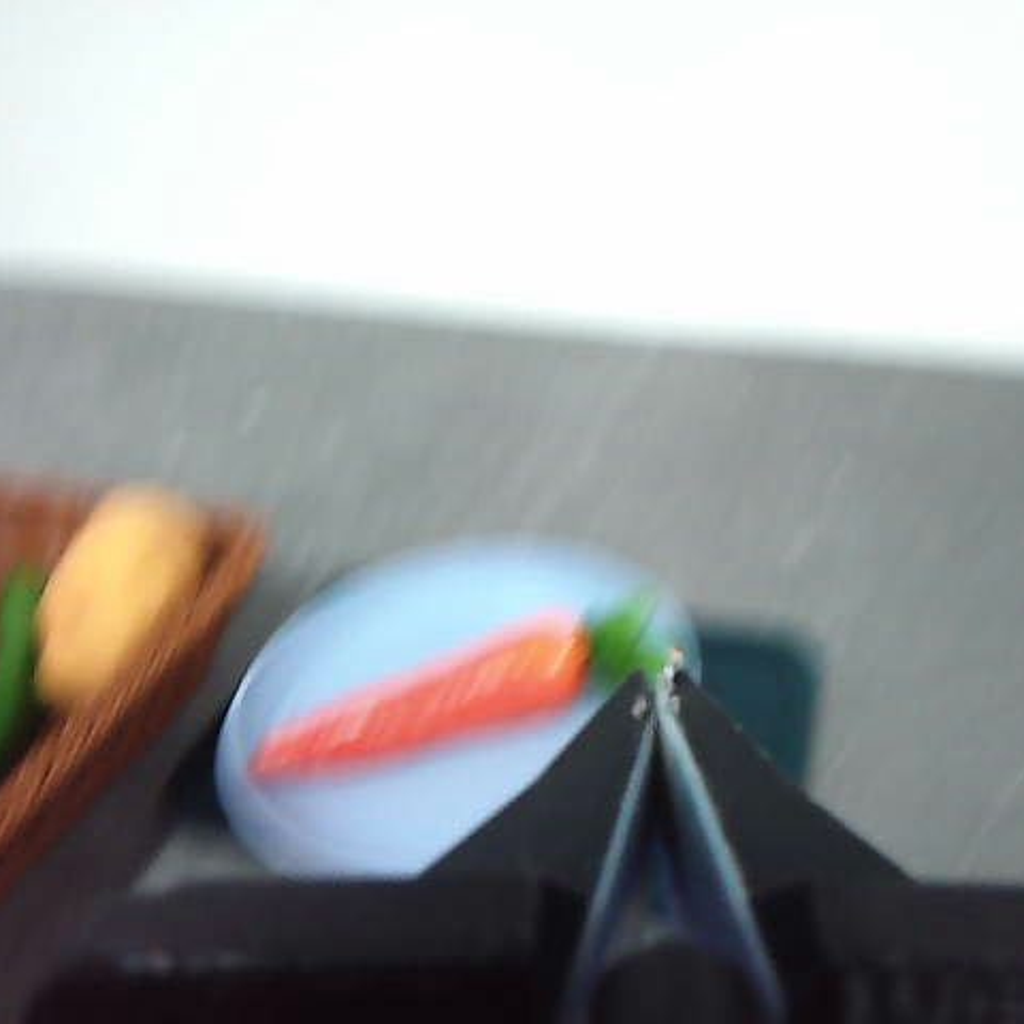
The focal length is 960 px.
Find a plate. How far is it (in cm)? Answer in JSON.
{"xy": [387, 643], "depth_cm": 48.0}
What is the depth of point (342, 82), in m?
0.77
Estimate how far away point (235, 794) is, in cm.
38.5
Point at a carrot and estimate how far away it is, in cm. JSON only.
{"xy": [429, 692], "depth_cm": 41.9}
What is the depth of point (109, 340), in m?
0.83
